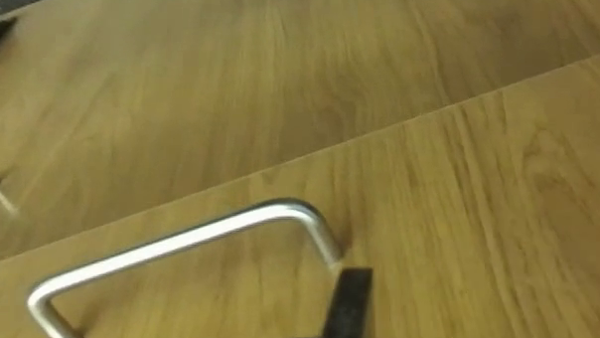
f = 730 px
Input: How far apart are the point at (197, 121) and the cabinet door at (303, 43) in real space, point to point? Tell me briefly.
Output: About 8.7 centimetres apart.
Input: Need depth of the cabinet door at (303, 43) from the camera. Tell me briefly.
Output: It's about 47.9 centimetres away.
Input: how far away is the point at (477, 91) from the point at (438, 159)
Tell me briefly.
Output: I'd say 10.3 centimetres.
